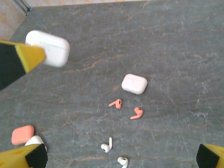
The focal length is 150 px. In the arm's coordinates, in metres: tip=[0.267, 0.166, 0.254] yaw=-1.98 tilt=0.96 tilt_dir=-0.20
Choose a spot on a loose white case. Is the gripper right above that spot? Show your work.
Loose white case: pixel (134, 84)
Spot straight below the gripper: (156, 165)
Offset right in the image ≈ -0.031 m
Offset up in the image ≈ 0.176 m
Image right, in the arm's axes = (cos(yaw), sin(yaw)) = (cos(-1.98), sin(-1.98)) = (-0.398, -0.917)
Image up, in the arm's axes = (-sin(yaw), cos(yaw)) = (0.917, -0.398)
Move = offset right × image right + offset up × image up = -0.031 × (-0.398, -0.917) + 0.176 × (0.917, -0.398) = (0.174, -0.042) m
Goal = tip + move = (0.267, 0.166) + (0.174, -0.042) = (0.441, 0.124) m
Length of the move = √(0.174² + (-0.042)²) = 0.179 m
Lined up (within 0.02 m)? 0.179 ≥ 0.02, so no
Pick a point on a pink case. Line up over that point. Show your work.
Pink case: pixel (22, 134)
Spot straight below the gripper: (156, 165)
Offset right in the image ≈ -0.326 m
Offset up in the image ≈ 0.073 m
Image right, in the arm's axes = (cos(yaw), sin(yaw)) = (cos(-1.98), sin(-1.98)) = (-0.398, -0.917)
Image up, in the arm's axes = (-sin(yaw), cos(yaw)) = (0.917, -0.398)
Move = offset right × image right + offset up × image up = -0.326 × (-0.398, -0.917) + 0.073 × (0.917, -0.398) = (0.197, 0.270) m
Goal = tip + move = (0.267, 0.166) + (0.197, 0.270) = (0.464, 0.436) m
Length of the move = √(0.197² + 0.270²) = 0.334 m
Lined up before moving (within 0.02 m)? 0.334 ≥ 0.02, so no
